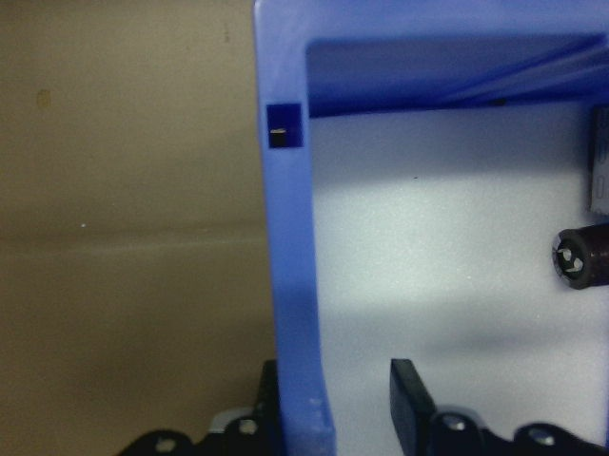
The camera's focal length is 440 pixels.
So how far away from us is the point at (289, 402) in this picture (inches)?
4.5 inches

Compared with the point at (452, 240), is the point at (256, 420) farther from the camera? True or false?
False

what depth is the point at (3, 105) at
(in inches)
8.8 inches

